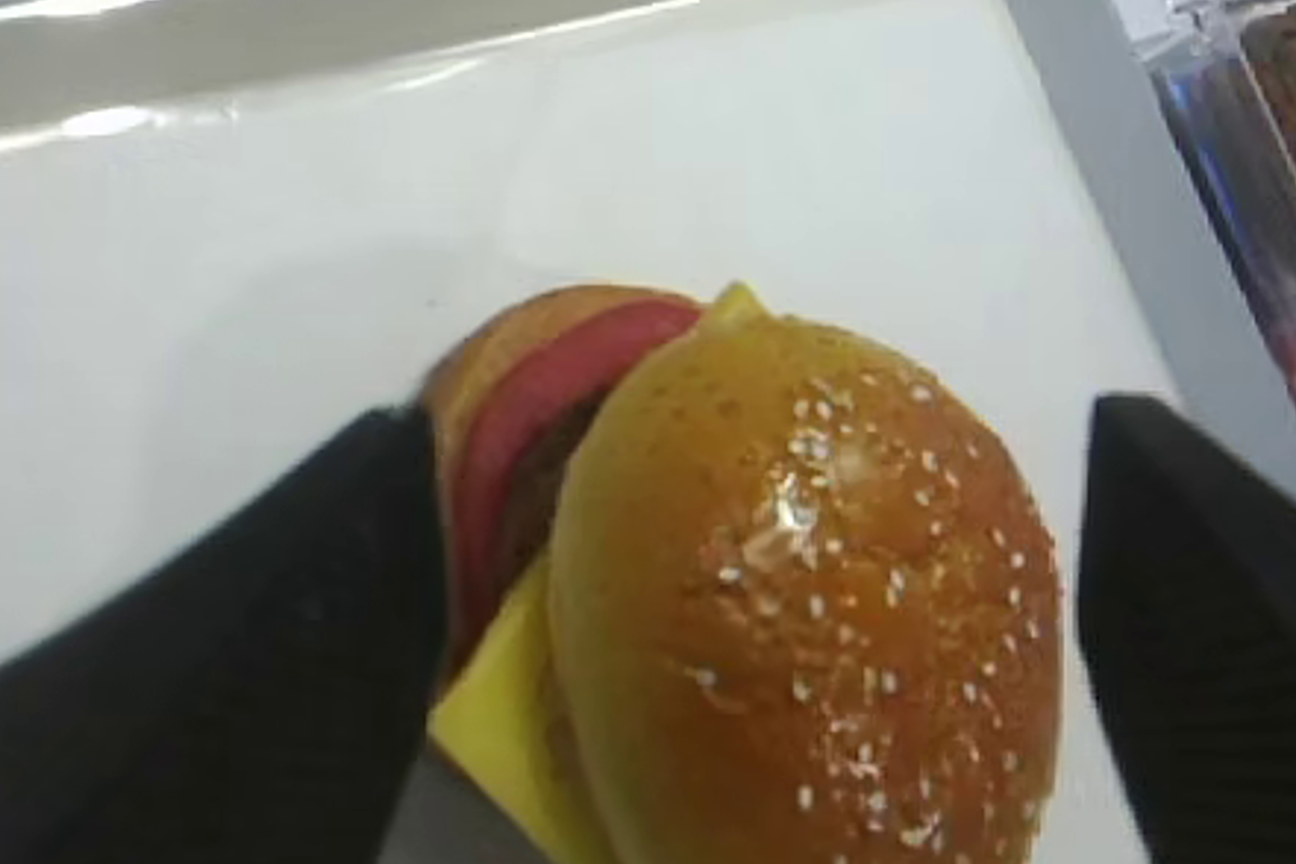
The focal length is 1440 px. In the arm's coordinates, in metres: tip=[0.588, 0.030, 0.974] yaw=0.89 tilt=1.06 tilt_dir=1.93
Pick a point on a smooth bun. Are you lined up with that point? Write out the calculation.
Smooth bun: at (809, 586)
Spot straight below the gripper: (187, 723)
Gap right in the image ~ 0.043 m
Gap up in the image ~ 0.010 m
Image right, in the arm's axes = (cos(yaw), sin(yaw)) = (cos(0.89), sin(0.89)) = (0.629, 0.777)
Image up, in the arm's axes = (-sin(yaw), cos(yaw)) = (-0.777, 0.629)
Move = gap right * image right + gap up * image up = 0.043 * (0.629, 0.777) + 0.010 * (-0.777, 0.629) = (0.019, 0.040) m
Goal = tip + move = (0.588, 0.030) + (0.019, 0.040) = (0.607, 0.070) m
Length of the move = sqrt(0.019**2 + 0.040**2) = 0.044 m
Lined up (within 0.02 m)? 0.044 >= 0.02, so no
